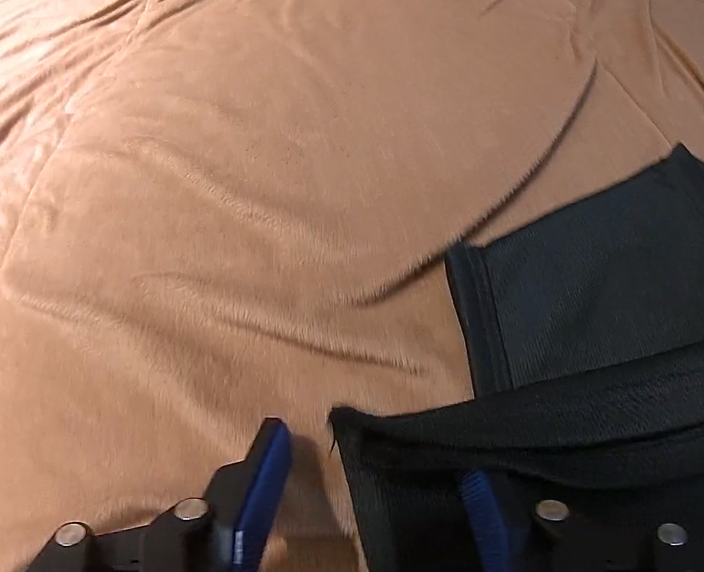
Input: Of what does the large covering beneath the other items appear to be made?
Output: It appears to be made of soft, plush fabric.
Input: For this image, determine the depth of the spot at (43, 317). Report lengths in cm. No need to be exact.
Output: 15 centimeters
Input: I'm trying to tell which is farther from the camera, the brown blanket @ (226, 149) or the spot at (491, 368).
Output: the brown blanket @ (226, 149)
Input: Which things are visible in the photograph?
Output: A brown blanket, a black garment and gripper fingers
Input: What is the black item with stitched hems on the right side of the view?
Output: A black fabric garment
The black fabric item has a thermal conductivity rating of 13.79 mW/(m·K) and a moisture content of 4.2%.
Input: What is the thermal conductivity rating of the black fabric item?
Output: The thermal conductivity rating of the black fabric item is 13.79 mW/(m·K).
